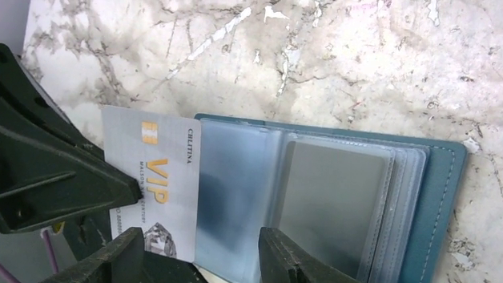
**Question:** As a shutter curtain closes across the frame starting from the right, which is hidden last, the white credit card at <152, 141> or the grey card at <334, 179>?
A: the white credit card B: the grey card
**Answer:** A

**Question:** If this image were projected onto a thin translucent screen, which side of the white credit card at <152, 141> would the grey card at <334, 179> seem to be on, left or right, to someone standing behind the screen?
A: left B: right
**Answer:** A

